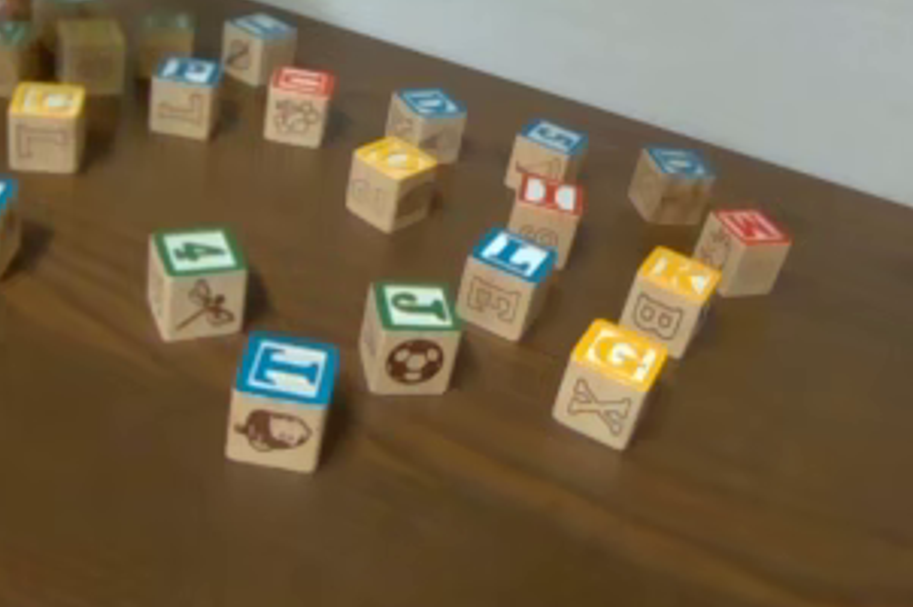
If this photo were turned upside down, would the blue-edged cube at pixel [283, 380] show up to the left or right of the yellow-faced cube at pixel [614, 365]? right
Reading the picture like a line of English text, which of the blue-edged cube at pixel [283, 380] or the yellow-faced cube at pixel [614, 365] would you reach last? the yellow-faced cube
